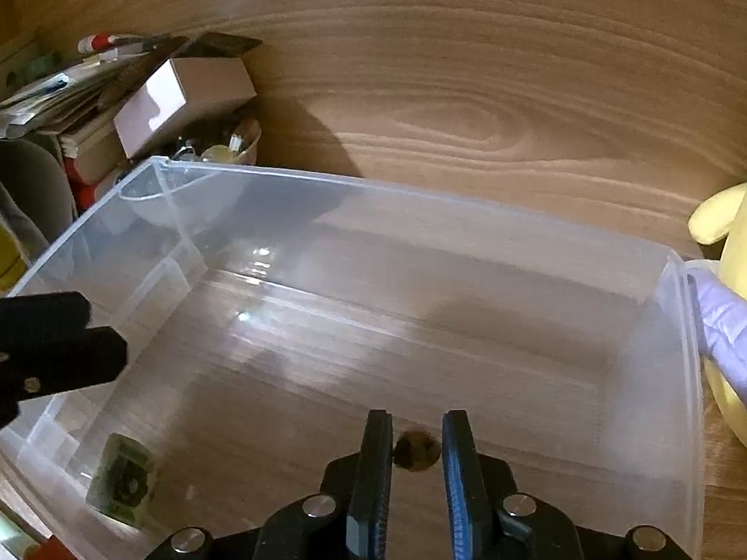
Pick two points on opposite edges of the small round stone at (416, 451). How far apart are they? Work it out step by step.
True size ≈ 1.4 cm
Opposite edges: (410, 471), (424, 430)
Size in the image = √((424 - 410)² + (471 - 430)²) = 43 px
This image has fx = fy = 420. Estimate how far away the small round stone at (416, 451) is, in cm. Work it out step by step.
Distance from the camera = focal length × true size / size in the image = 420 × 1.4 / 43 = 13.7 cm
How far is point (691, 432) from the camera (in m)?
0.09
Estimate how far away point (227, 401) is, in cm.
18.3
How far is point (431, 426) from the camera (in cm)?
17.3
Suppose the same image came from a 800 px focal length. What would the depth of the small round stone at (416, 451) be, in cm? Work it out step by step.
Distance from the camera = focal length × true size / size in the image = 800 × 1.4 / 43 = 26.0 cm
